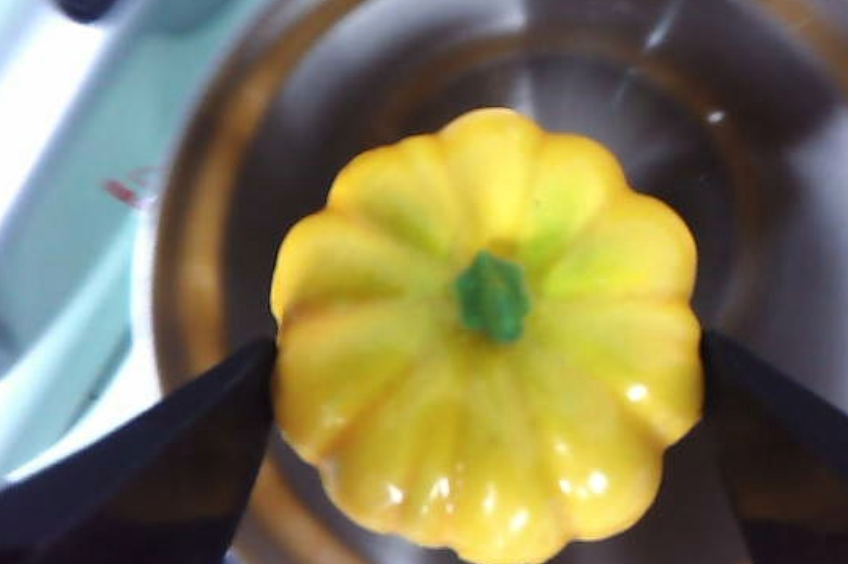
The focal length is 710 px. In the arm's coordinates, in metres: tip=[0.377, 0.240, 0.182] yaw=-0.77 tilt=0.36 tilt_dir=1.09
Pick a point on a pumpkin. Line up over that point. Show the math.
Pumpkin: at (489, 341)
Going straight down, the gripper lands at: (491, 358)
Error right in the image: about 0.002 m
Error up in the image: about 0.008 m
Image right, in the arm's axes = (cos(yaw), sin(yaw)) = (cos(-0.77), sin(-0.77)) = (0.718, -0.696)
Image up, in the arm's axes = (-sin(yaw), cos(yaw)) = (0.696, 0.718)
Move = error right * image right + error up * image up = 0.002 * (0.718, -0.696) + 0.008 * (0.696, 0.718) = (0.007, 0.004) m
New position = tip + move = (0.377, 0.240) + (0.007, 0.004) = (0.384, 0.244) m
Distance to move = sqrt(0.007^2 + 0.004^2) = 0.008 m
Lined up before moving (within 0.02 m)? 0.008 < 0.02, so yes
